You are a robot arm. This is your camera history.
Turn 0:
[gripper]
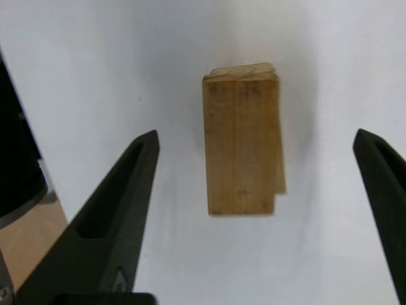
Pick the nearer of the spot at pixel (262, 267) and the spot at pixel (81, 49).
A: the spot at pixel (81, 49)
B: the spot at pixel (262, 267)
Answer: A
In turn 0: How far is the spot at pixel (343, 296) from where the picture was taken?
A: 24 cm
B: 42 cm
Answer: A
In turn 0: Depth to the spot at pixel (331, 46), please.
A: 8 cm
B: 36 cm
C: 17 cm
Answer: C
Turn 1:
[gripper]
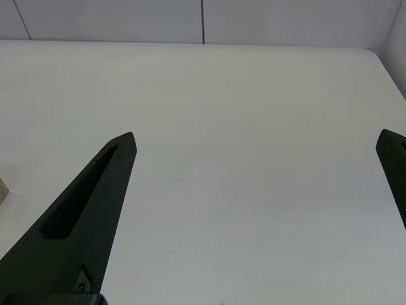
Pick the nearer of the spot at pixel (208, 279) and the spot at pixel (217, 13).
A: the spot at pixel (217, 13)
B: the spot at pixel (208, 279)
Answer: B
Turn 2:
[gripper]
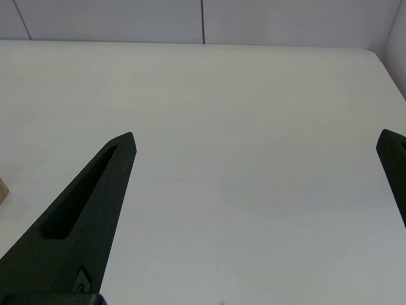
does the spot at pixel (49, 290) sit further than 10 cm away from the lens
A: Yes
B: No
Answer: B
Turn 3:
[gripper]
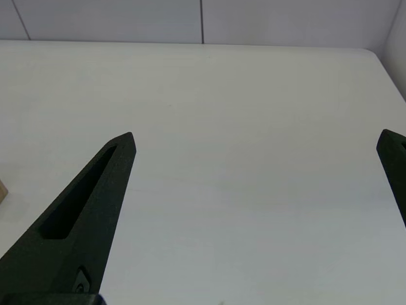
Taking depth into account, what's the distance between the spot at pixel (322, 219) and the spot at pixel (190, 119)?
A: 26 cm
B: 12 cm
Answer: A
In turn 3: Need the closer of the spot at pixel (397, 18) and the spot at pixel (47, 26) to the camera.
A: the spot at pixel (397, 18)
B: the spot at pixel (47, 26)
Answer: A
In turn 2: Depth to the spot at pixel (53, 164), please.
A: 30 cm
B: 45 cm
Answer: B
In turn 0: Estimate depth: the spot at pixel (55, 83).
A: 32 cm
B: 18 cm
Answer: B
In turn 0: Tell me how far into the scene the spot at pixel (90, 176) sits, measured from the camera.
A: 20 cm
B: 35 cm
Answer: A
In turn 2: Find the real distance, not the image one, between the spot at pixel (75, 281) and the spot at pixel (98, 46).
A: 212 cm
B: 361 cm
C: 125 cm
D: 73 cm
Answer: D
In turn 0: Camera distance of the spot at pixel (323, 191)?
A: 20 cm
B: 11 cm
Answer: A
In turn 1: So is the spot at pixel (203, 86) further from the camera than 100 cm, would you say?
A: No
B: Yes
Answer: A
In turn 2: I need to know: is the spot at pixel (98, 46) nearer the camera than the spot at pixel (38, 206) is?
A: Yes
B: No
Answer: B
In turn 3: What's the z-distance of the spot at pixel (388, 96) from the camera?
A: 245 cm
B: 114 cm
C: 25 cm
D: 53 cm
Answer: D
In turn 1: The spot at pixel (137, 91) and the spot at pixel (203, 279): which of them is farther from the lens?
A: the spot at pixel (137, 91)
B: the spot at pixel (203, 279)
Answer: A
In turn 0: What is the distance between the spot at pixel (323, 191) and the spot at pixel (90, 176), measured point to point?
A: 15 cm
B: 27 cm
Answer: A
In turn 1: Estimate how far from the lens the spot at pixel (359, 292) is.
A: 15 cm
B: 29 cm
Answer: B
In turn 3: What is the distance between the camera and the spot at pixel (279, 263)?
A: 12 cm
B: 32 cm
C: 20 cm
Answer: B
